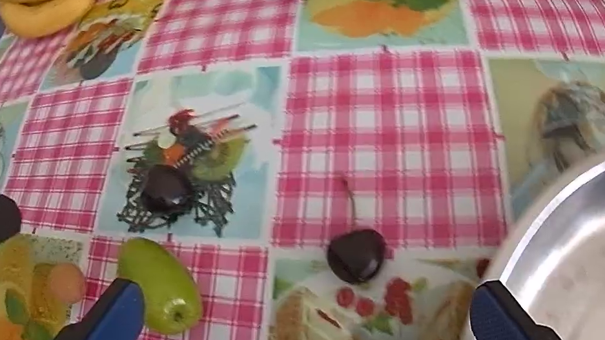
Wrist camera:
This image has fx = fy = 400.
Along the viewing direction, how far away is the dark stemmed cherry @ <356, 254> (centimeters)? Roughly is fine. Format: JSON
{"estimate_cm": 17}
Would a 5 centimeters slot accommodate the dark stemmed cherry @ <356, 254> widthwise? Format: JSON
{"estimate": true}
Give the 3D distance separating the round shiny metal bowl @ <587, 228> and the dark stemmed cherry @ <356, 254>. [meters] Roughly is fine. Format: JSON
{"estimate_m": 0.12}
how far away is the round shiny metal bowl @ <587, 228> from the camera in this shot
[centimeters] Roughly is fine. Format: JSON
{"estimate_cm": 17}
